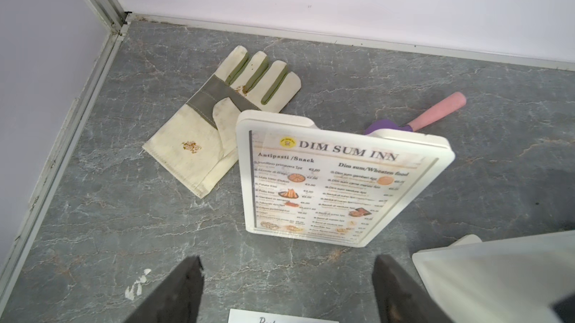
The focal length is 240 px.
Taken left-right from the claw, the white DIM SUM INN menu located at column 328, row 185 is located 4.4 cm right.
The canvas glove located at column 192, row 145 lies ahead of the gripper tips, along the gripper axis, by 27.7 cm.
The horizontal offset in the image from the tool tip to the canvas glove located at column 192, row 145 is 14.5 cm left.
